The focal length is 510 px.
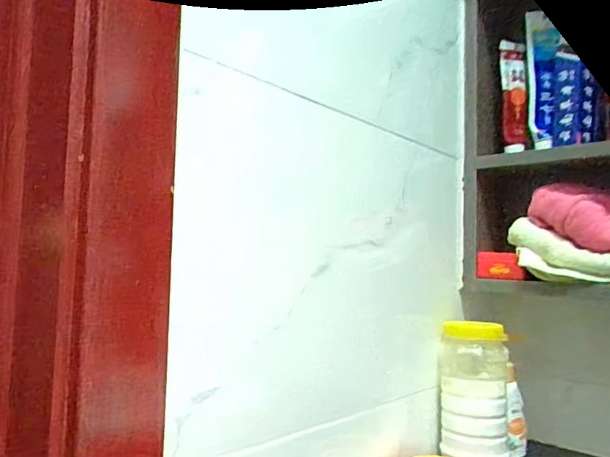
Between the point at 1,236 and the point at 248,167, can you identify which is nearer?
the point at 1,236

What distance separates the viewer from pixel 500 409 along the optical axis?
61.6cm

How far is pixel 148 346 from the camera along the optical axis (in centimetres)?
33.2

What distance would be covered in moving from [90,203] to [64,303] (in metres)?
0.062

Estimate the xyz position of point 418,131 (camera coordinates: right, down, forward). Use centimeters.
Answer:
(17.8, -15.3, 79.9)

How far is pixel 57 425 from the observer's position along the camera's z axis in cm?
30.1

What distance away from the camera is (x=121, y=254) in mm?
320

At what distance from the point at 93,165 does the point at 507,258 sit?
1.773 feet

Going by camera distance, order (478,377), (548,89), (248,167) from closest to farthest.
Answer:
(478,377)
(548,89)
(248,167)

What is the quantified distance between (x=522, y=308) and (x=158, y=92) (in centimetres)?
101.2

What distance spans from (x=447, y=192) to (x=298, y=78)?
42.3 centimetres

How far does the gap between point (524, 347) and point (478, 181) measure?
60.2 cm

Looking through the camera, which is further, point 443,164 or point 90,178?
point 443,164

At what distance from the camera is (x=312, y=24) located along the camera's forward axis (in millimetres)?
947

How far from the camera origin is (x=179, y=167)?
2.962 feet

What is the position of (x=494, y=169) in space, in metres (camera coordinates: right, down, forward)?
(0.256, -0.080, 0.686)

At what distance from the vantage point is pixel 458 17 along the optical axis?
74.0 cm

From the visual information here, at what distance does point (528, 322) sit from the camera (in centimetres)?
110.8

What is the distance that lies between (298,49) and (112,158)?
28.81 inches

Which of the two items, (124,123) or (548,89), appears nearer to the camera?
(124,123)

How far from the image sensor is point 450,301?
698mm

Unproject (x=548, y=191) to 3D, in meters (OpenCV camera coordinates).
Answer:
(0.306, -0.047, 0.638)

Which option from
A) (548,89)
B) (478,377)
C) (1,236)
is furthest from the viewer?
(548,89)
